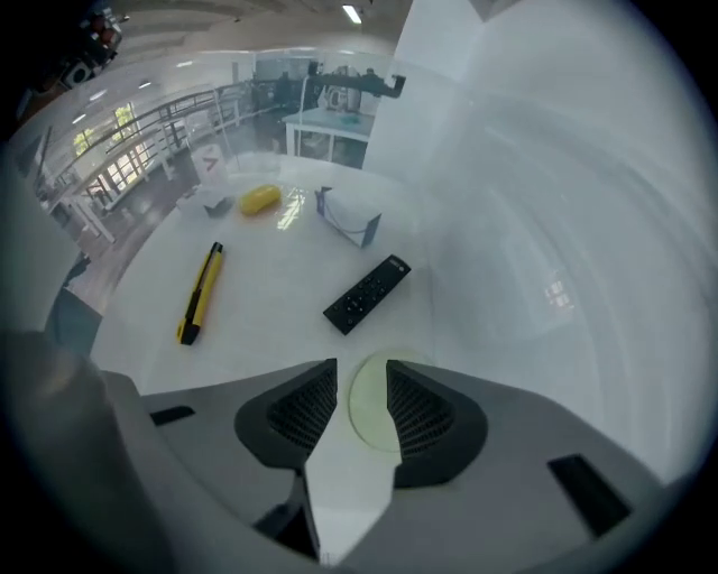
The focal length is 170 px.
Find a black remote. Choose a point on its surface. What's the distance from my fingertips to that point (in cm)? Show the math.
Where the fingertips would meet: at (350, 363), depth ~ 10.7 cm
Black remote: at (367, 294), depth ~ 26.0 cm
Ahead = object depth - fingertip depth = 26.0 - 10.7 = 15.3 cm
Right of the fingertips ~ 1.7 cm
Down from the fingertips ~ -3.6 cm
Distance = sqrt(ahead**2 + right**2 + down**2) = sqrt(15.3**2 + 1.7**2 + (-3.6)**2) = 15.8 cm
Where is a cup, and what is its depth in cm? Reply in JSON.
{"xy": [367, 407], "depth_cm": 19.8}
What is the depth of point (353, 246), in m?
0.31
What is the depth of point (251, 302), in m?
0.23
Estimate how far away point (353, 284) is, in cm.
27.5
